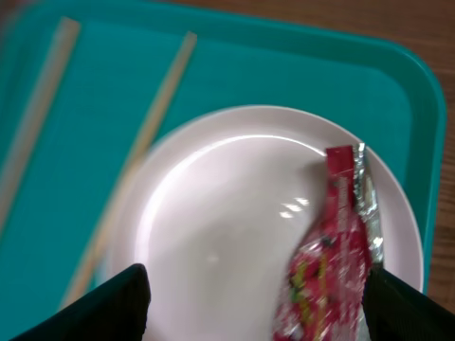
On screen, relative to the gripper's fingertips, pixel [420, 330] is lower.
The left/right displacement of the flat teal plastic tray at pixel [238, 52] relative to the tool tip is 1.3 cm left.
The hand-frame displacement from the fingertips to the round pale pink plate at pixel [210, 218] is 2.9 cm left, 4.1 cm down and 9.6 cm forward.
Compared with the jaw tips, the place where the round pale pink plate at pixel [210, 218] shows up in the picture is higher.
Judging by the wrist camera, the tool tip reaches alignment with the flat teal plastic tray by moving up.
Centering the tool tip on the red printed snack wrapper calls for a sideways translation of 4.2 cm right.
